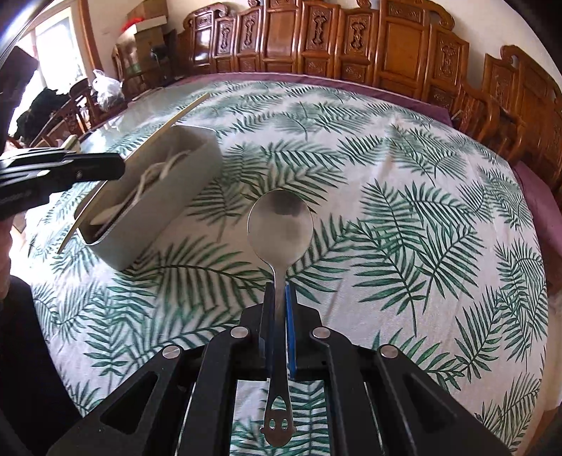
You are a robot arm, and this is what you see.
> How far apart, point to point, are pixel <376, 87> and the box located at <164, 196> (cm)?
around 116.4 centimeters
> Tell me the distance from the camera to the leaf-print tablecloth located at <405, 196>. (in cm)
around 24.0 centimeters
> what's the real distance the leaf-print tablecloth located at <405, 196> to the metal spoon located at <280, 221>
(in cm)
around 18.8 centimeters
> Between the metal spoon located at <280, 221> and the box located at <164, 196>, which is nearer the lens?
the metal spoon
> How far into the scene is pixel <244, 390>, counting from the camera (cm)?
around 12.9 centimeters
